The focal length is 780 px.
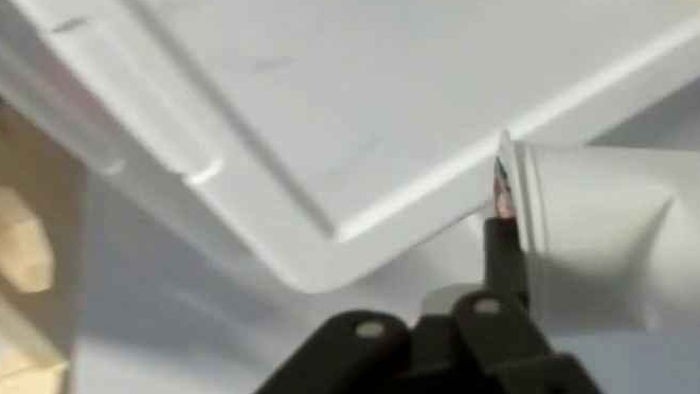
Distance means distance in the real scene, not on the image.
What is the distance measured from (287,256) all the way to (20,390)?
0.099 metres

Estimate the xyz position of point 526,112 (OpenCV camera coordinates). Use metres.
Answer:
(0.061, -0.029, 0.262)

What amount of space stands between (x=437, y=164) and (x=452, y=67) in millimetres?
37

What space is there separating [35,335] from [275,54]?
0.406 feet

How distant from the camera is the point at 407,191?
0.890 feet

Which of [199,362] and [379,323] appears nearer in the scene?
[379,323]

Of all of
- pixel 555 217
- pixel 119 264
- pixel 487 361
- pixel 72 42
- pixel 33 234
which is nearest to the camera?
pixel 487 361

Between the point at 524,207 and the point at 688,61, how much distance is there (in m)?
0.133

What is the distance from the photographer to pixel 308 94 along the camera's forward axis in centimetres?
24.6

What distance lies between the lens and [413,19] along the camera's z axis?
240 millimetres

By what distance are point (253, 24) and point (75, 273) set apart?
0.132 metres

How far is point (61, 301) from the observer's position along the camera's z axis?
296mm

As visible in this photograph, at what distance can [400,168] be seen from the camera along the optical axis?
0.877ft

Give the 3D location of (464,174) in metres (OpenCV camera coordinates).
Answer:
(0.040, -0.008, 0.267)

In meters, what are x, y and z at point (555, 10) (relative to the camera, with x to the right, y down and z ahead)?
(0.066, -0.060, 0.241)

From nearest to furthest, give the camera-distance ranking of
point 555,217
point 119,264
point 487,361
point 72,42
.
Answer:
point 487,361 < point 555,217 < point 72,42 < point 119,264

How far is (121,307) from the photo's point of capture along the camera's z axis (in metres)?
0.408

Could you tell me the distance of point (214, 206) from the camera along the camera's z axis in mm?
253

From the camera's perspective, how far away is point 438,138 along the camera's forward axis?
264mm

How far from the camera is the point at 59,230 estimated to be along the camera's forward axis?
0.315 m

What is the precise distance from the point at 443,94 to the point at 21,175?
6.15 inches

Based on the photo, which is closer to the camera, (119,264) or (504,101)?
(504,101)

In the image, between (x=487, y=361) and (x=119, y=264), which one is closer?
(x=487, y=361)
